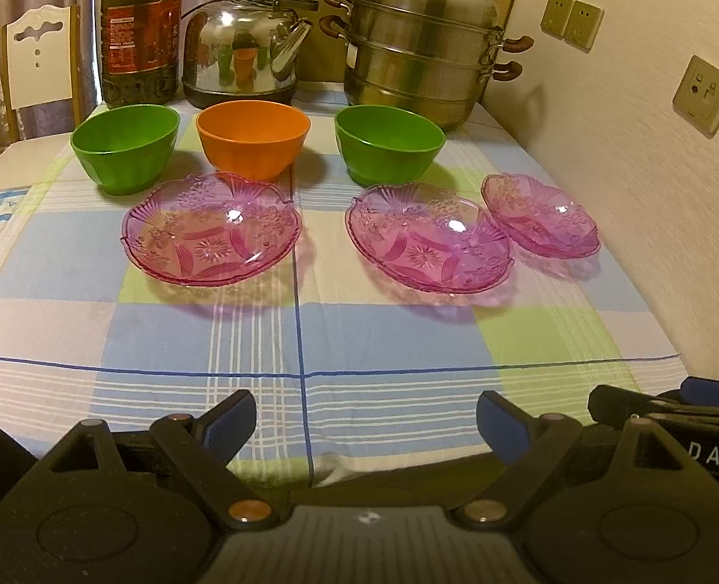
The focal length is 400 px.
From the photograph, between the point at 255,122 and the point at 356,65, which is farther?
the point at 356,65

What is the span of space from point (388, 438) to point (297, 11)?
2.562ft

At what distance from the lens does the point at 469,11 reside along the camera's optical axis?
529 mm

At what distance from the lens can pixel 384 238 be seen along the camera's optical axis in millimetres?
460

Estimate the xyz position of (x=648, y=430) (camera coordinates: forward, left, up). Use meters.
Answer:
(0.076, -0.072, -0.034)

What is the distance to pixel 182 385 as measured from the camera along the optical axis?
0.983ft

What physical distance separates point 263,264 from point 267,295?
3.0cm

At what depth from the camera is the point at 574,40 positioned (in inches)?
21.92

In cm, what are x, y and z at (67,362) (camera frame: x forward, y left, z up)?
(28.4, 26.1, -6.2)

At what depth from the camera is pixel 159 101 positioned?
0.636 meters

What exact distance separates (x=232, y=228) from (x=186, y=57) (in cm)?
43.9

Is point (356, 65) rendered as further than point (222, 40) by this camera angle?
Yes

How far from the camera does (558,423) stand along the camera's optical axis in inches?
3.50

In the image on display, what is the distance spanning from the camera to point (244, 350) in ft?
1.101

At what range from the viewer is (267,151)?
0.452 metres

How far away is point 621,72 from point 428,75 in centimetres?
32.9

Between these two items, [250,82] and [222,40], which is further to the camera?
[250,82]
